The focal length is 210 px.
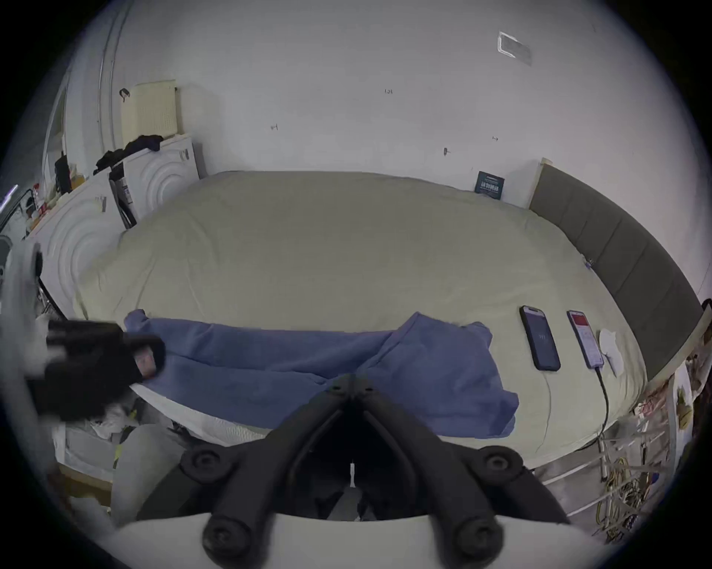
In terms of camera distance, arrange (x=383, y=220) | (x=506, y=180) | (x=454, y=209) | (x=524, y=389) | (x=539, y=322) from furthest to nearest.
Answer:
(x=506, y=180), (x=454, y=209), (x=383, y=220), (x=539, y=322), (x=524, y=389)

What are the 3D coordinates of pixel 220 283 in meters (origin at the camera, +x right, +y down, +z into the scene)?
(-0.268, -0.002, 0.362)

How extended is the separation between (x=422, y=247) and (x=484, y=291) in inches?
7.02

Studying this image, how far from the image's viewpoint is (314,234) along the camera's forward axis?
498 mm

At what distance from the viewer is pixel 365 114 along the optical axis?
0.86m

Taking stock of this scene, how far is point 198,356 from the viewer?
23.3 centimetres

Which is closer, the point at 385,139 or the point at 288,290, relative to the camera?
the point at 288,290

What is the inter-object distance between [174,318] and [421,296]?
0.46 metres

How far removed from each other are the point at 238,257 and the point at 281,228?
0.475ft

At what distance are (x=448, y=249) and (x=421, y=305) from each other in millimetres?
218

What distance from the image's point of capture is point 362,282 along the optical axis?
388 millimetres

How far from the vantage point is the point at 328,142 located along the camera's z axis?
0.98 meters

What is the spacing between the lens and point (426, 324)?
0.26 m

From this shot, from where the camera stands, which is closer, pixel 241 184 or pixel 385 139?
pixel 241 184

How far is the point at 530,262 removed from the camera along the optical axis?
47.3 cm

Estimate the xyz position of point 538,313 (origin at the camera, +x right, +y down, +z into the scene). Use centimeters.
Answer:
(39.3, 6.2, 34.1)

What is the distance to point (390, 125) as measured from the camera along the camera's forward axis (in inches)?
34.79

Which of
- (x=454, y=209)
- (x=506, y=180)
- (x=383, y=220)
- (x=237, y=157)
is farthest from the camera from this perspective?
(x=237, y=157)

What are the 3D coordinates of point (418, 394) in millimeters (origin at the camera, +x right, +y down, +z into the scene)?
(66, 116, 198)

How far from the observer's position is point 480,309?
1.164 feet

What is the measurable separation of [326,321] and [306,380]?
0.12 meters

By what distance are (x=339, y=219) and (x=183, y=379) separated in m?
0.51

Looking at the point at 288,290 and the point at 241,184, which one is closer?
the point at 288,290
